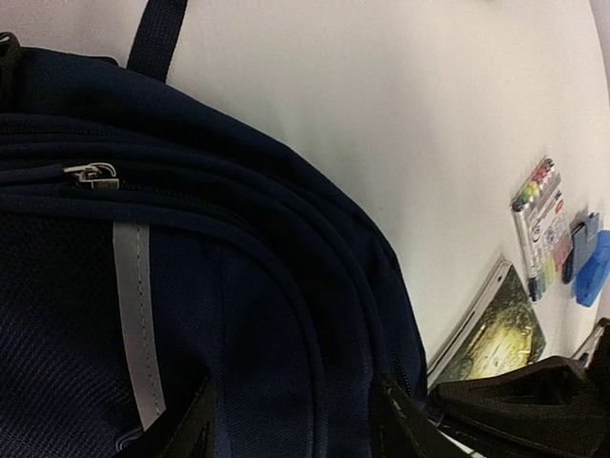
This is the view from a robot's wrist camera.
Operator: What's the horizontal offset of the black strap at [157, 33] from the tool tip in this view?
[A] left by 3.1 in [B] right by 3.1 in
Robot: [A] left by 3.1 in
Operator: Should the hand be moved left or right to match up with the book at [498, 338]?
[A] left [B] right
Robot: [B] right
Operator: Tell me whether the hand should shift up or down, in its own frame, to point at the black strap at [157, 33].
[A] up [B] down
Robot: [A] up
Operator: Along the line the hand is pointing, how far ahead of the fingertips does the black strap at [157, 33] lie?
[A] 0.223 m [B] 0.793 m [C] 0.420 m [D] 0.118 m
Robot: [D] 0.118 m
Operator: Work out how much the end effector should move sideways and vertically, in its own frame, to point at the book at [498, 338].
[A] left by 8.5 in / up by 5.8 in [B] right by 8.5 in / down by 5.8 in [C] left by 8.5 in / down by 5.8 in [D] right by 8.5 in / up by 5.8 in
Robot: [B] right by 8.5 in / down by 5.8 in
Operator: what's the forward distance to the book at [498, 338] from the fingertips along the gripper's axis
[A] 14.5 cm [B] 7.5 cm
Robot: [A] 14.5 cm
